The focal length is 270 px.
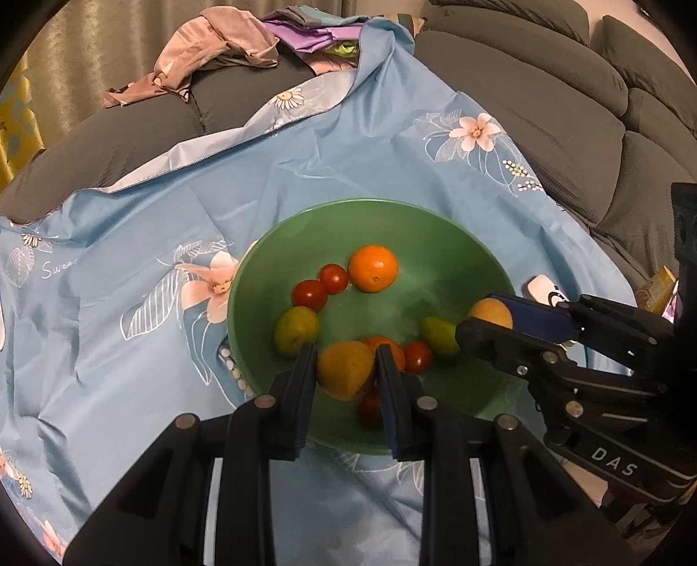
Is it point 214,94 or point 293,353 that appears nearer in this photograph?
point 293,353

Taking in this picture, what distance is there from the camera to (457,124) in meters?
0.473

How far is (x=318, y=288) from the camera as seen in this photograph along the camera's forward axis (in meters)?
0.238

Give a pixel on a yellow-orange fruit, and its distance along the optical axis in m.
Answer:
(346,370), 0.101 m

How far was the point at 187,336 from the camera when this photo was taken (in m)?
0.207

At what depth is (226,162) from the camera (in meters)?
0.408

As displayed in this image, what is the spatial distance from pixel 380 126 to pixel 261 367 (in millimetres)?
542

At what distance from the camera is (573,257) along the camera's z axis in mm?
302

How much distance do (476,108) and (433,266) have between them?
0.470 meters

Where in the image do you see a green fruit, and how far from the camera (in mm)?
[296, 328], 203 mm

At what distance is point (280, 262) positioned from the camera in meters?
0.219

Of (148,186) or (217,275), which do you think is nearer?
(217,275)

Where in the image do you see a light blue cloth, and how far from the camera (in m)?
(130, 348), 0.191 m

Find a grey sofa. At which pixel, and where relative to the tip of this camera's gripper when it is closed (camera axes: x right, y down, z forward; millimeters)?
(544, 100), offset (482, -490, 274)

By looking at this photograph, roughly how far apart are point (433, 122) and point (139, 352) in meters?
0.649

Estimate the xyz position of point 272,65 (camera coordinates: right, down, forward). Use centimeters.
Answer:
(-16.0, -45.5, 39.9)

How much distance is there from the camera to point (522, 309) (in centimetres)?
12.0

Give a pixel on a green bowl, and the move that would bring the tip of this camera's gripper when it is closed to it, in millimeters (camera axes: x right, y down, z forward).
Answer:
(435, 243), offset (80, -73, 107)

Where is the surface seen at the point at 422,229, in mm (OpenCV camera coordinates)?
(68, -51, 237)

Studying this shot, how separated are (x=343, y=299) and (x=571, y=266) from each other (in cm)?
31.8

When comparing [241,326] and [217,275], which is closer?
[241,326]

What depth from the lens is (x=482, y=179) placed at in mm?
430
